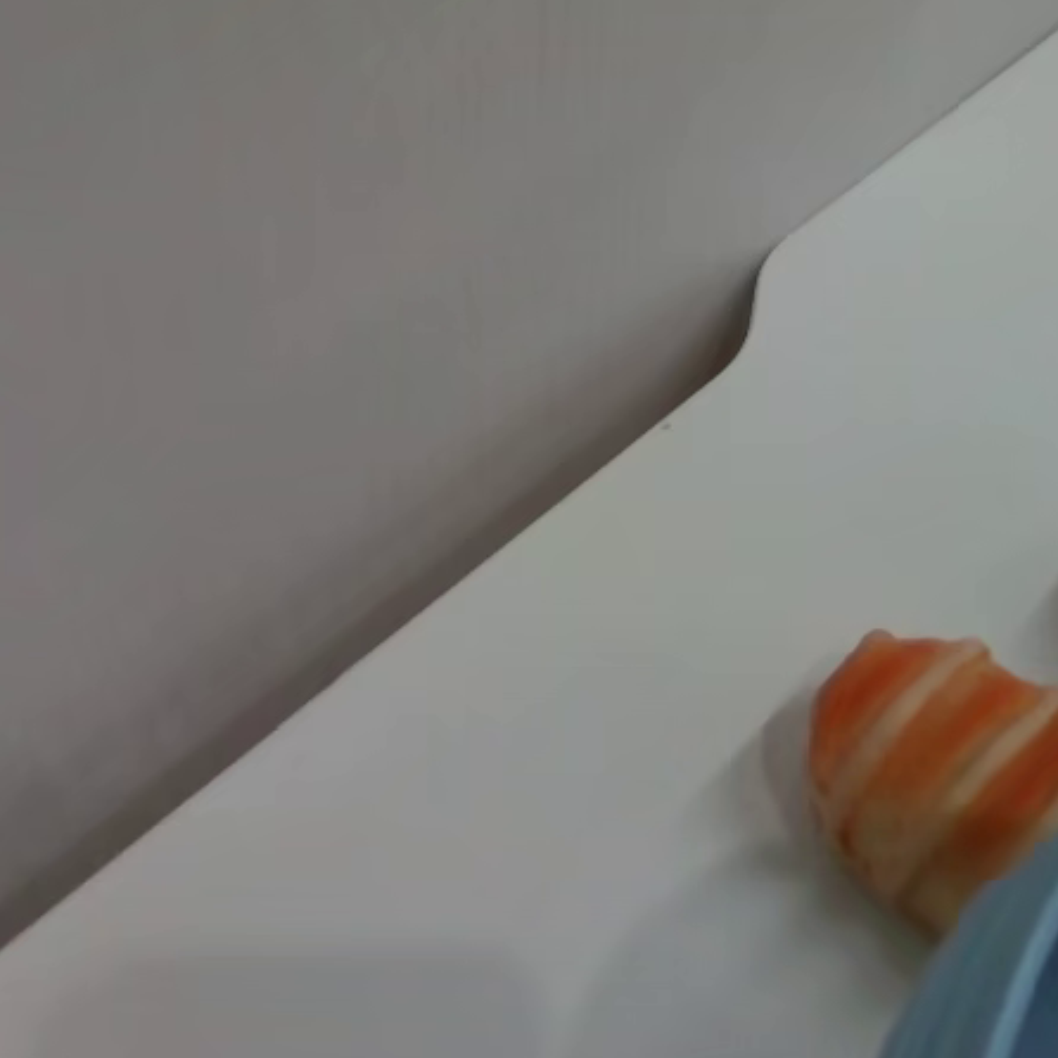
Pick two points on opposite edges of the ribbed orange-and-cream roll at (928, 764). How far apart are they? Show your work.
Actual span ~ 5.5 cm
Opposite edges: (833, 843), (1028, 683)
Apparent span = sqrt((1028 - 833)**2 + (843 - 683)**2) = 252 px
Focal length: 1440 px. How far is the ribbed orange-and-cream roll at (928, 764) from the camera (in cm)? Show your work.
Depth = focal length * actual span / apparent span = 1440 * 5.5 / 252 = 31.4 cm
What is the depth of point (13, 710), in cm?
31.7
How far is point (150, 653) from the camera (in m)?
0.34
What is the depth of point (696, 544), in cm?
38.4
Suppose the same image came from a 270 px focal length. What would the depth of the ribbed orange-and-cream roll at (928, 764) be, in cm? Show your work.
Depth = focal length * actual span / apparent span = 270 * 5.5 / 252 = 5.9 cm
